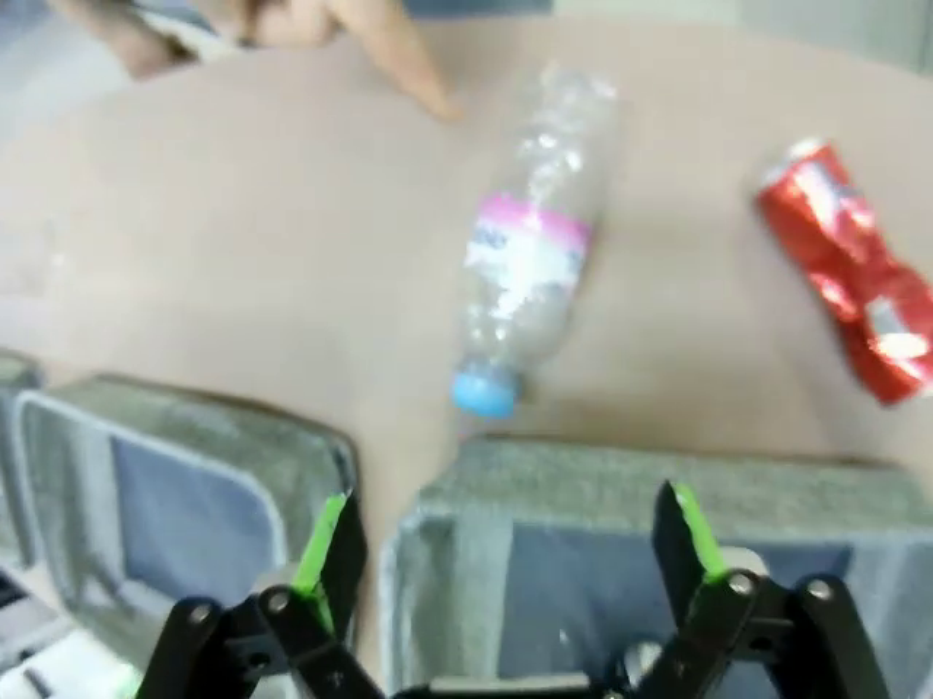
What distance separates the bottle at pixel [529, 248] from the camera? The depth is 225 mm.
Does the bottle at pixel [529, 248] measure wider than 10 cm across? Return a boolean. False
